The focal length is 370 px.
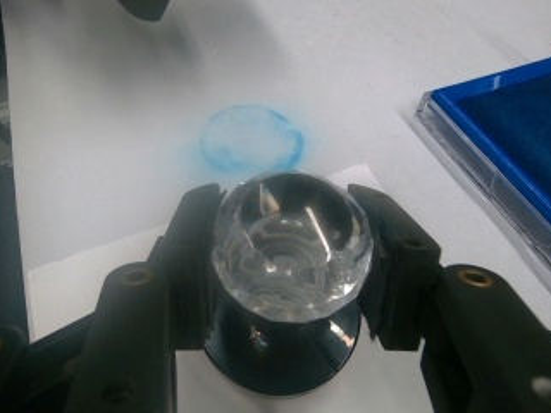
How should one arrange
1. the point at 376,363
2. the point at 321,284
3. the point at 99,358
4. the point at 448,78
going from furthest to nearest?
the point at 448,78 > the point at 376,363 > the point at 321,284 > the point at 99,358

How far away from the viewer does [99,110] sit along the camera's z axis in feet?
0.594

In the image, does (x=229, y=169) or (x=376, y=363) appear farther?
(x=229, y=169)

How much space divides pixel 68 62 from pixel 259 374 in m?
0.196

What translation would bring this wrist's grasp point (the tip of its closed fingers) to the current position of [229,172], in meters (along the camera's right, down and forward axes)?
(-0.022, -0.023, 0.053)

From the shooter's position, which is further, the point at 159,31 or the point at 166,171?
the point at 159,31

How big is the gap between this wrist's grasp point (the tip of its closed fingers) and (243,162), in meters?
0.066

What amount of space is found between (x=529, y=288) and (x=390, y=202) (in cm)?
8.7

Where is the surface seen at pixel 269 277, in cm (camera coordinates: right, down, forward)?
(-0.1, 1.6, 8.3)

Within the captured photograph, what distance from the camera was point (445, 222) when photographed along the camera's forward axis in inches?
6.27

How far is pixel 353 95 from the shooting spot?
7.81 inches

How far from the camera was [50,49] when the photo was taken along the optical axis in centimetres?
20.4

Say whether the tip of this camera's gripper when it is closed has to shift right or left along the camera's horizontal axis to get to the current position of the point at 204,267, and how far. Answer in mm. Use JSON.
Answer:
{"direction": "left", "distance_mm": 17}

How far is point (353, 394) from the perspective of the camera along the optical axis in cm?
12.1

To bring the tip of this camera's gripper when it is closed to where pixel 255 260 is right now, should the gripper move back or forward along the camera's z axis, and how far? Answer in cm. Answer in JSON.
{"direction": "back", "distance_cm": 2.8}

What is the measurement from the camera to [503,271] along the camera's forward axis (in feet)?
0.489

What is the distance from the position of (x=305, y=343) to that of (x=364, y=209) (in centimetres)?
3.8

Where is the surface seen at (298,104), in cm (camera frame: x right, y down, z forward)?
(1.2, -5.2, 19.2)

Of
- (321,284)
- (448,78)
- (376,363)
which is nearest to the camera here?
(321,284)

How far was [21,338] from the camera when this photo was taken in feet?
0.192

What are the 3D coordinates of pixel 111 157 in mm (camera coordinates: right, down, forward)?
(-75, -22, 166)

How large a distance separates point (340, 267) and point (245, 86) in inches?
5.52

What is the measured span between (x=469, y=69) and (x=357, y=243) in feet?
0.586

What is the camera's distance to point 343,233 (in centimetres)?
8.7

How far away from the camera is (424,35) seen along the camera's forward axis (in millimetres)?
232

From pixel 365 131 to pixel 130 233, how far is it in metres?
0.119

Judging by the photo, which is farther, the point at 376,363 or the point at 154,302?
the point at 376,363
